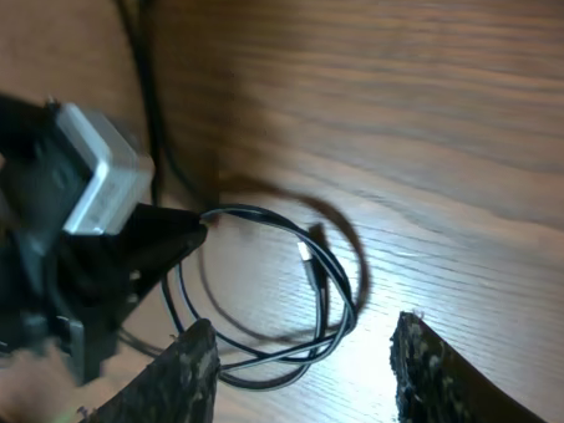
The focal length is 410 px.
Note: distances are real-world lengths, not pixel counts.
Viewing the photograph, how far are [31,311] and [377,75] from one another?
0.663ft

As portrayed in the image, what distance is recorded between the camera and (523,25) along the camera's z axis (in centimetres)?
17.5

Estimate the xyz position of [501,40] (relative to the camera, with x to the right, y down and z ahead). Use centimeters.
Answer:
(10.1, -7.9, 18.1)

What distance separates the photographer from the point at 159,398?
6.3cm

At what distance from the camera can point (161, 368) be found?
7.2cm

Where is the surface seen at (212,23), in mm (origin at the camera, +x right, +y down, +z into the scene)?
(-42, -114, 244)

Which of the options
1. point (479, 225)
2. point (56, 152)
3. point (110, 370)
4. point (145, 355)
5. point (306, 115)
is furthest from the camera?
point (110, 370)

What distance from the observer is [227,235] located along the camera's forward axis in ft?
0.924

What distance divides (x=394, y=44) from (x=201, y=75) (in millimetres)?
121

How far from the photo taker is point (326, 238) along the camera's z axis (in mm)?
248

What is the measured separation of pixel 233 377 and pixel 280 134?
0.635ft

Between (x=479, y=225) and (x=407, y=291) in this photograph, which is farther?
(x=407, y=291)

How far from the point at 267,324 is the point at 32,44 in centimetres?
28.0

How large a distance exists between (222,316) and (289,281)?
0.069 metres

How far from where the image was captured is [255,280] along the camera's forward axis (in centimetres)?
28.1

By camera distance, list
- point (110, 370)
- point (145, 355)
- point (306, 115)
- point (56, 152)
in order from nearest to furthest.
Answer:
point (56, 152) < point (306, 115) < point (145, 355) < point (110, 370)

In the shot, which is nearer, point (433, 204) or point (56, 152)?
point (56, 152)

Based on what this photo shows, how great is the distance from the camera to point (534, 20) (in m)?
0.173

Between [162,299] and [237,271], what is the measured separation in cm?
8.0

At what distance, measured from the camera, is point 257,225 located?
0.881 ft

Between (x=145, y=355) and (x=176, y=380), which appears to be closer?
(x=176, y=380)

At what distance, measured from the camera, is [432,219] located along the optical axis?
0.709ft

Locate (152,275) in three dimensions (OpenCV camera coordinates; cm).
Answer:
(-7.7, 3.8, 24.5)
